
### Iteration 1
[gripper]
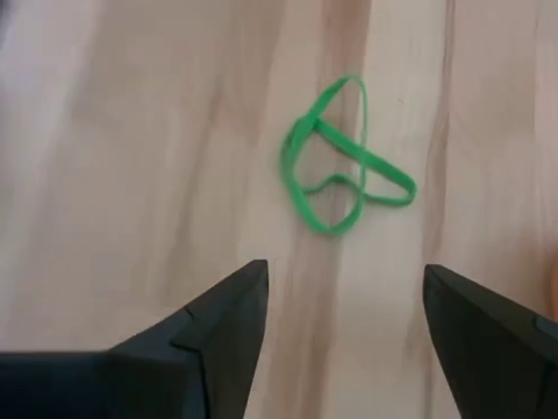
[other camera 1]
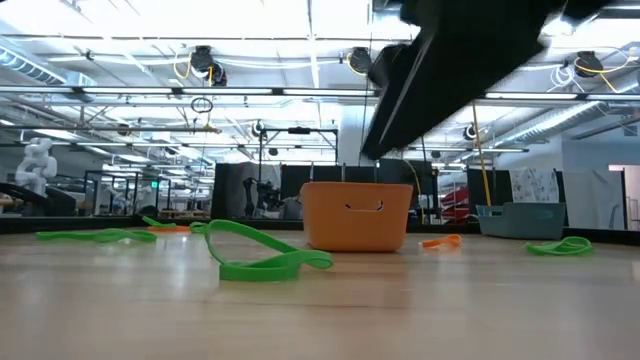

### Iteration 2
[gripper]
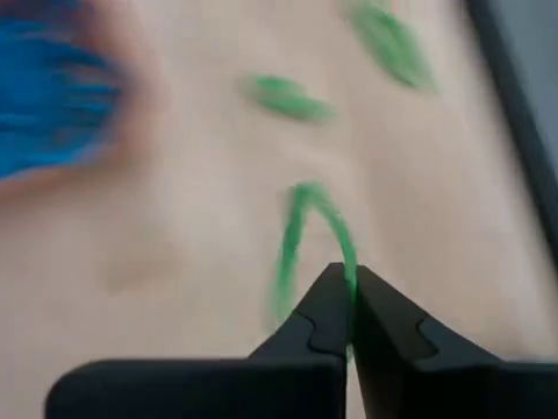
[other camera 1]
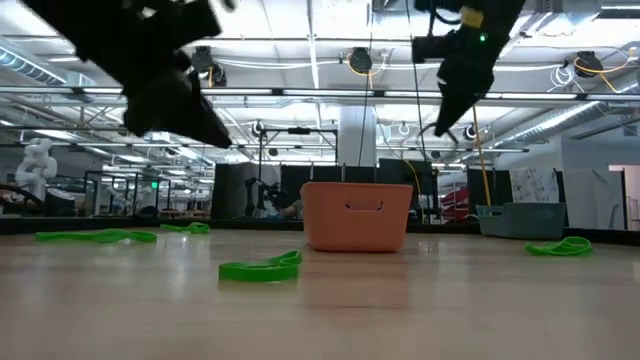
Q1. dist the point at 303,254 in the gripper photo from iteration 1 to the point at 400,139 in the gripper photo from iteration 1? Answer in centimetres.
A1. 7.5 cm

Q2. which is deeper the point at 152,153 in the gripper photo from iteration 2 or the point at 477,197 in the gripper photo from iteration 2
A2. the point at 477,197 in the gripper photo from iteration 2

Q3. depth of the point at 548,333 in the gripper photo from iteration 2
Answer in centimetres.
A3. 31.1 cm

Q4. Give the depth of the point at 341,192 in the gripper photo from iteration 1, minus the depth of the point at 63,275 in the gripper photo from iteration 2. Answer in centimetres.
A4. -4.8 cm

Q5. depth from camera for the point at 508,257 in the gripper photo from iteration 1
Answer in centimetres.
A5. 16.9 cm

